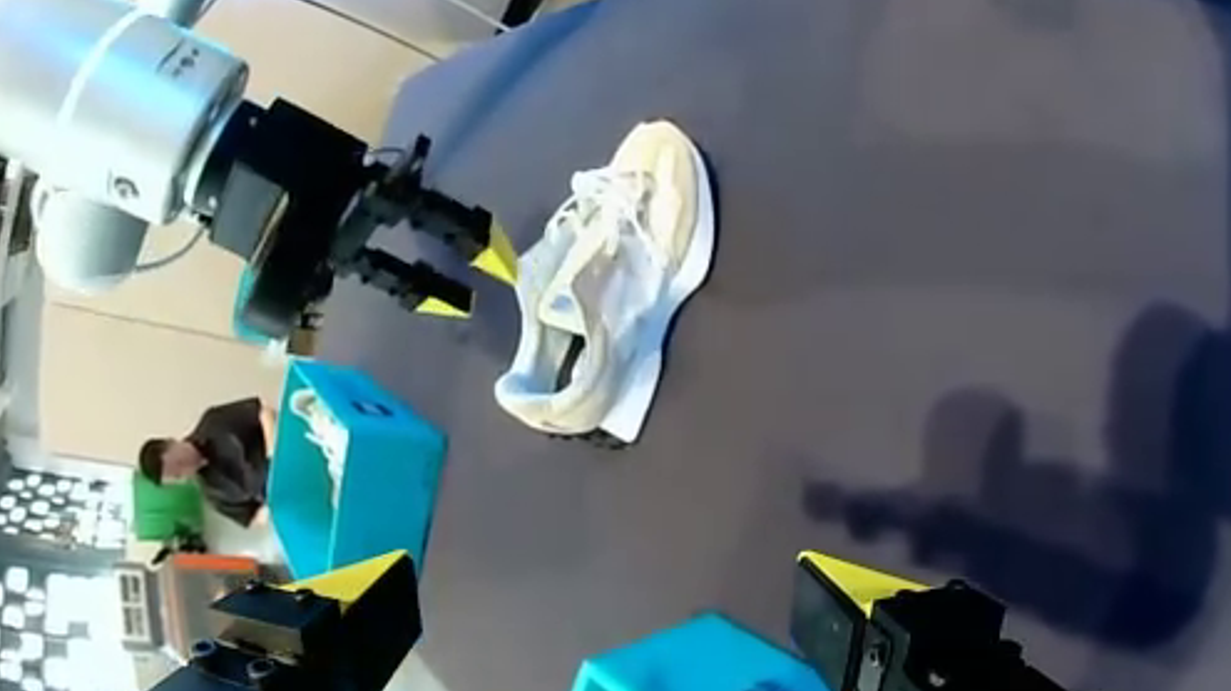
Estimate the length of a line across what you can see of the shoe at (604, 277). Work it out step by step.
Physical size ≈ 13.1 cm
Edges: (531, 246), (680, 309)
Size in pixels = √((680 − 531)² + (309 − 246)²) = 162 px
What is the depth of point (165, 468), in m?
1.462
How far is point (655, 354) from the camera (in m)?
0.435
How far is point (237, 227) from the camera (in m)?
0.212
